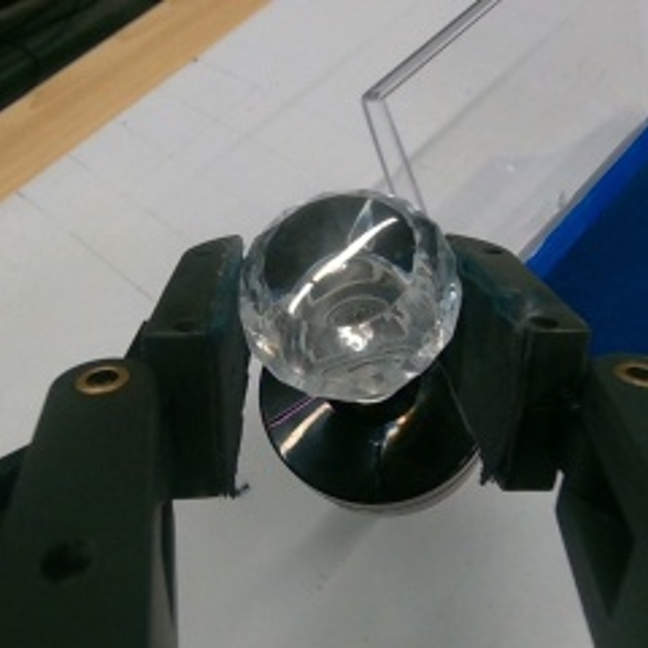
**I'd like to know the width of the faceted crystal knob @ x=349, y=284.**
3.5 centimetres

